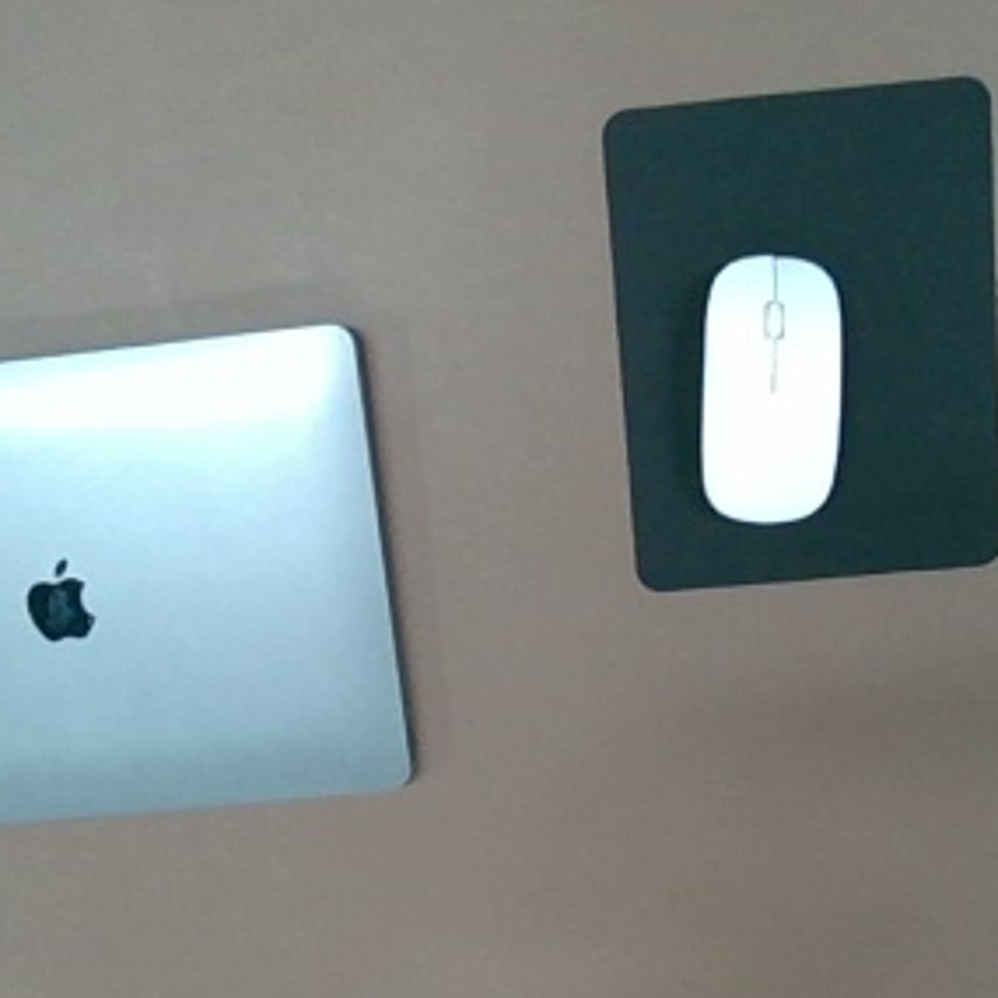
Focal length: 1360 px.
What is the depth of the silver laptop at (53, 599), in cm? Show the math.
True span: about 21.1 cm
Endpoints: (26, 363), (79, 815)
Span in pixels = sqrt((79 - 26)^2 + (815 - 363)^2) = 455 px
Distance = focal length * true span / span in pixels = 1360 * 21.1 / 455 = 63.1 cm
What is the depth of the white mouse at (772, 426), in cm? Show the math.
True span: about 11.3 cm
Endpoints: (772, 257), (772, 523)
Span in pixels = 523 - 257 = 266 px
Distance = focal length * true span / span in pixels = 1360 * 11.3 / 266 = 57.8 cm
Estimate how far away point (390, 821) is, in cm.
64.5
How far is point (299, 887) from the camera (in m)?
0.653
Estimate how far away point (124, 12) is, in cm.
57.7
